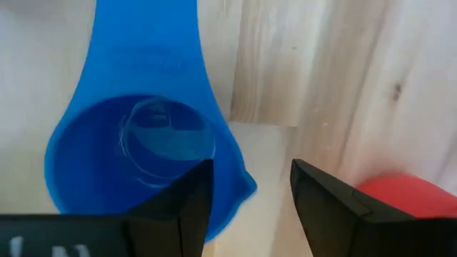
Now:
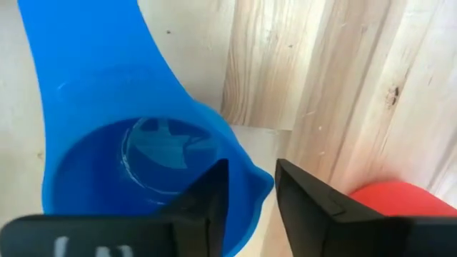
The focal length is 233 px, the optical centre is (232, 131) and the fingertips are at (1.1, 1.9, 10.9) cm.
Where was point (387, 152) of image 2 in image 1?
[392, 146]
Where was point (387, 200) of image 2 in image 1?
[396, 195]
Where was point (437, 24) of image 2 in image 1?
[437, 23]
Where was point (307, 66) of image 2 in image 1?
[310, 66]
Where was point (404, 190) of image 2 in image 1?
[412, 184]
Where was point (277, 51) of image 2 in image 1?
[281, 54]
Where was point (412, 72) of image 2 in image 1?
[413, 70]
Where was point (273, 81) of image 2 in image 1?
[278, 82]
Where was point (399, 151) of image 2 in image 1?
[404, 145]
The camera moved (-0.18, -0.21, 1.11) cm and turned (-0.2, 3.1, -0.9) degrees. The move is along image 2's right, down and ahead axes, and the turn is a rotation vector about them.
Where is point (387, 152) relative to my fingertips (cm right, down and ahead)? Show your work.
In image 1: (392, 146)
Lens distortion: small
Without the rotation = (392, 146) rotated by (0.2, -3.1, 0.9) degrees = (374, 147)
Shift in x = 374 - 387 = -13 px
Pixels from centre = 374 - 232 = 142 px
Depth = (focal length · move right - pixels from centre · move ahead) / shift = (233 · (-0.18) - 142 · 1.11) / (-13) = (-41.94 - 157.62) / (-13) = -199.56 / (-13) = 15.4 cm
Right of the camera ≈ 10.4 cm
Down from the camera ≈ 1.4 cm
From the fingertips = (right, down, depth) - fingertips = (10.4, 1.4, 15.4) - (1.1, 1.9, 10.9) = (9.3, -0.5, 4.5) cm
If I closed now, would that point be between the fingertips? no
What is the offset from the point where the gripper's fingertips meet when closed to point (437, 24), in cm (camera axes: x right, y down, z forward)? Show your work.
In image 1: (437, 23)
Lens distortion: small
Without the rotation = (437, 23) rotated by (0.2, -3.1, 0.9) degrees = (417, 30)
Shift in x = 417 - 437 = -20 px
Pixels from centre = 417 - 232 = 185 px
Depth = (focal length · move right - pixels from centre · move ahead) / shift = (233 · (-0.18) - 185 · 1.11) / (-20) = (-41.94 - 205.35) / (-20) = -247.29 / (-20) = 12.4 cm
Right of the camera ≈ 11.1 cm
Down from the camera ≈ -5.7 cm
From the fingertips = (right, down, depth) - fingertips = (11.1, -5.7, 12.4) - (1.1, 1.9, 10.9) = (10.0, -7.6, 1.5) cm
If I closed now, would that point be between the fingertips? no
